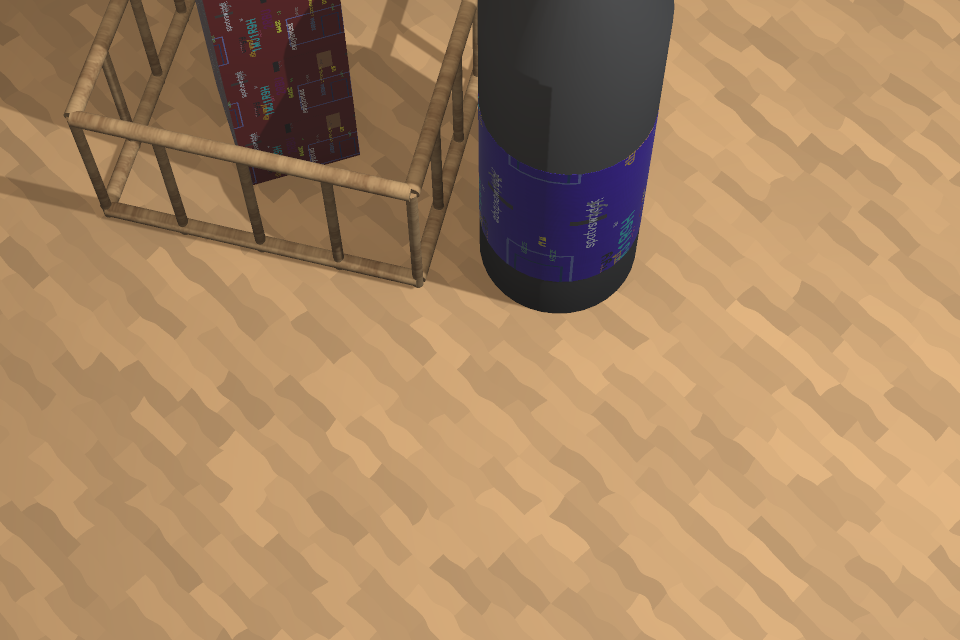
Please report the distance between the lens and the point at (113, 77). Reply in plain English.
Roughly 98.1 cm.
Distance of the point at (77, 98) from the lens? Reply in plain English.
93.9 cm from the camera.
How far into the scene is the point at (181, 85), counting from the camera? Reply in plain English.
It's about 106.9 cm away.
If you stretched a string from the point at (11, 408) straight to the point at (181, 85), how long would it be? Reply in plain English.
Estimated: 21.8 cm.
